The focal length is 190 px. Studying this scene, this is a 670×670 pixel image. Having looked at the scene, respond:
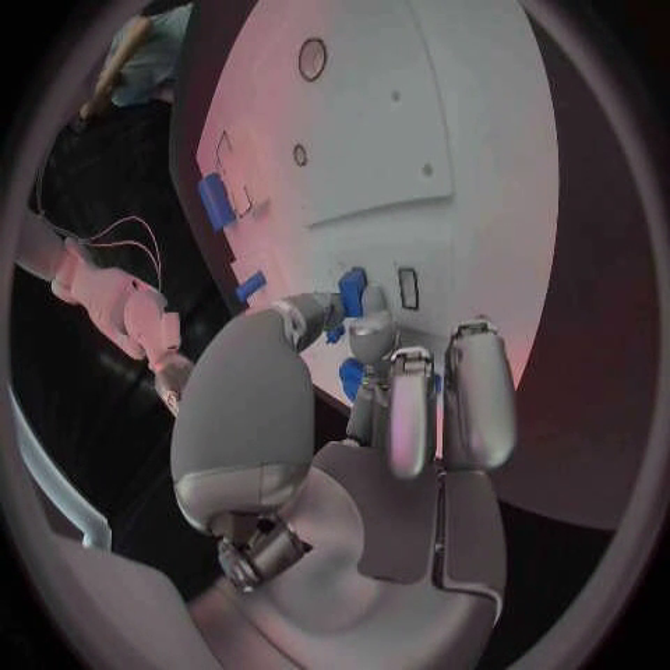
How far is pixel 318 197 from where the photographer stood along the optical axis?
0.119m

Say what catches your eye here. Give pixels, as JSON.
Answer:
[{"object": "board", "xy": [419, 126]}]

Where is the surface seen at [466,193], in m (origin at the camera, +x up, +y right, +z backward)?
(0.054, 0.062, -0.069)

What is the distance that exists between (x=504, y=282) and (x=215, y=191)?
0.291 meters

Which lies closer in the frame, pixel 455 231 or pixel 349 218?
pixel 455 231

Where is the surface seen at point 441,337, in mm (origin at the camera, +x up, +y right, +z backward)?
(-2, 72, -121)

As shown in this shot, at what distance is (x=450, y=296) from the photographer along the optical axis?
10.0 centimetres

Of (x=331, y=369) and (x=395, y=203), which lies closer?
(x=395, y=203)

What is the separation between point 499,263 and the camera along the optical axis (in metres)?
0.074

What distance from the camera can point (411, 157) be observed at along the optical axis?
72 millimetres

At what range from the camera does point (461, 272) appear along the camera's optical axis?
91 millimetres

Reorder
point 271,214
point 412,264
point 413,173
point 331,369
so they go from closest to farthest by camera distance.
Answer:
point 413,173, point 412,264, point 271,214, point 331,369

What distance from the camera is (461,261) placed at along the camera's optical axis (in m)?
0.088

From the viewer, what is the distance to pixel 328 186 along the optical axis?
109 mm

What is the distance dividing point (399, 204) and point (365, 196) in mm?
20

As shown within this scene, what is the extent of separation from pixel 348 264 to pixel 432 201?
0.070 meters

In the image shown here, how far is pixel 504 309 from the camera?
0.082 m
